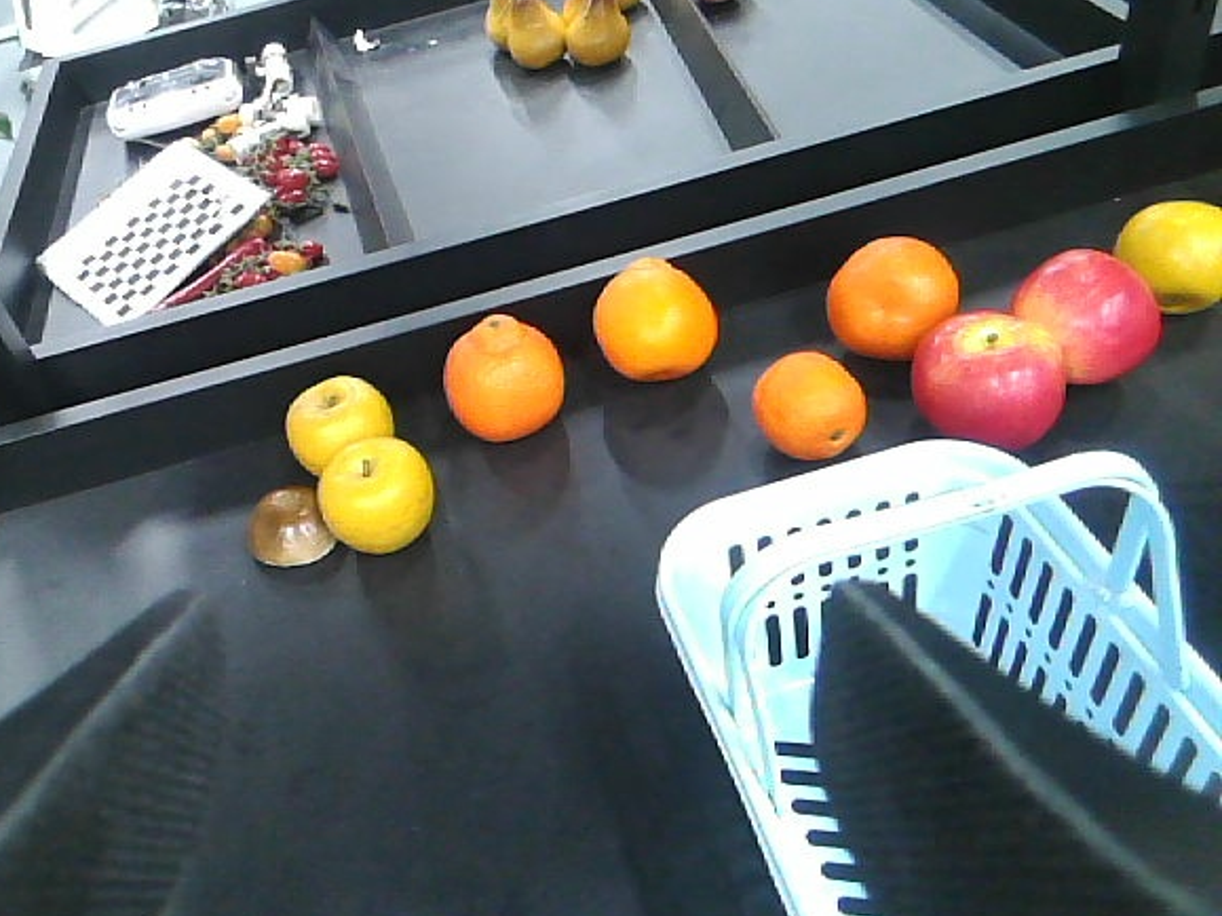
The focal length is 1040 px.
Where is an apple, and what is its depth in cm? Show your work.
Location: (1098, 307)
Edge pixels: (1049, 260), (1135, 366)
Span in the image = sqrt((1135 - 1049)**2 + (366 - 260)**2) = 136 px
Physical span ~ 8.9 cm
Distance from the camera = focal length * physical span / span in the image = 1040 * 8.9 / 136 = 68.1 cm
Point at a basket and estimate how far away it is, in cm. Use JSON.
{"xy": [1022, 592], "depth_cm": 52.7}
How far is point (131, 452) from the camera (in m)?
0.84
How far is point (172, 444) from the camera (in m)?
0.85
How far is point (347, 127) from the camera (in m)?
1.16
